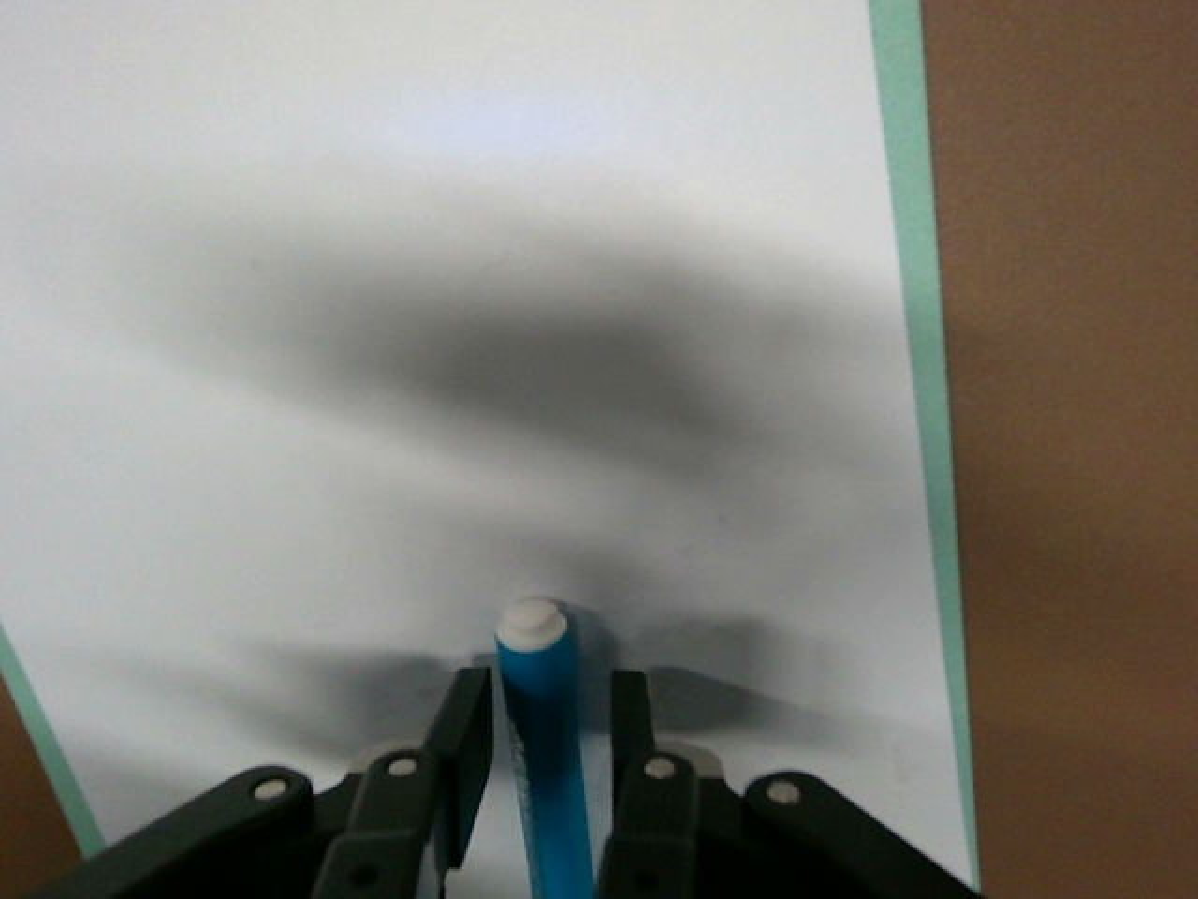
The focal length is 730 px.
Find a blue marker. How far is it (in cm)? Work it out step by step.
Location: (538, 654)
Edges: (514, 752), (579, 747)
Size in pixels = sqrt((579 - 514)^2 + (752 - 747)^2) = 65 px
Physical size ≈ 1.4 cm
Distance from the camera = focal length * physical size / size in pixels = 730 * 1.4 / 65 = 15.7 cm
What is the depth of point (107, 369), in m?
0.149
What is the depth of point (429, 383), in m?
0.148
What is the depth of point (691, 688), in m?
0.165
